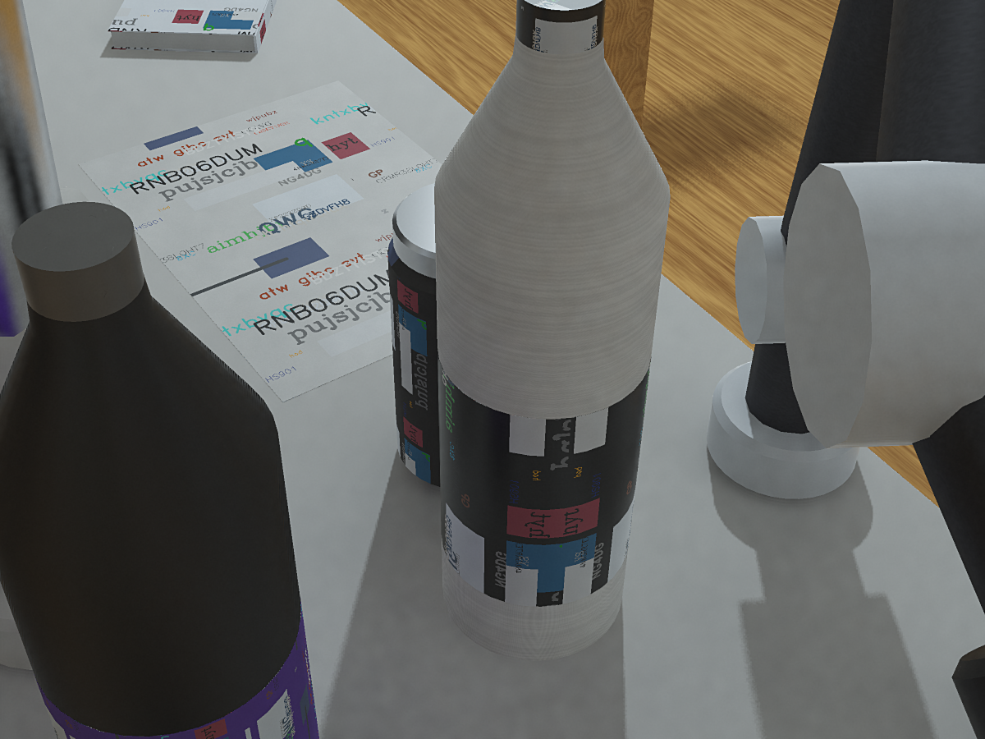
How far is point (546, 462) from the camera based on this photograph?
0.53 metres

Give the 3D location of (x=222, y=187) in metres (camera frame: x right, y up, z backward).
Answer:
(-0.185, 0.125, -0.903)

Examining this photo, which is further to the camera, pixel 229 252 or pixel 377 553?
pixel 229 252

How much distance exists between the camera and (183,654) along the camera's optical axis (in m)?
0.38

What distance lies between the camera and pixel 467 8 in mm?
2680

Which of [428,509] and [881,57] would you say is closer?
[881,57]

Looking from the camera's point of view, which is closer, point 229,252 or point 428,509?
point 428,509

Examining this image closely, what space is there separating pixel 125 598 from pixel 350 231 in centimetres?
52.9

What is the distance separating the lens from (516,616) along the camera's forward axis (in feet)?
1.95

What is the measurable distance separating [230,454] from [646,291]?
189mm

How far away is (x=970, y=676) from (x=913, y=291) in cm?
7.8

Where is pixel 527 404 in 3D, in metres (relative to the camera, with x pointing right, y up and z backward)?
(0.013, -0.013, -0.506)

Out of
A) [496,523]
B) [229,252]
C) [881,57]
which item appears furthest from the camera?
[229,252]

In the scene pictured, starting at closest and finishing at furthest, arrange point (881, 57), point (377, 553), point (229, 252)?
1. point (881, 57)
2. point (377, 553)
3. point (229, 252)

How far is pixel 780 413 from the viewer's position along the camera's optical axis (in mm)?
673

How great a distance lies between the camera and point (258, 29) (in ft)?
3.43

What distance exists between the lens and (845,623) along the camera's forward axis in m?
0.63

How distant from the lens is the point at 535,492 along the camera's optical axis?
53.8cm

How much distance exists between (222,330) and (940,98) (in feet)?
1.84

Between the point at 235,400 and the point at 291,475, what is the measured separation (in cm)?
33.1

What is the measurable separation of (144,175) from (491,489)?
478mm

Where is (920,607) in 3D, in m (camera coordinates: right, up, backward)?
(0.208, -0.115, -0.639)

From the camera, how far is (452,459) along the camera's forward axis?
55.5cm
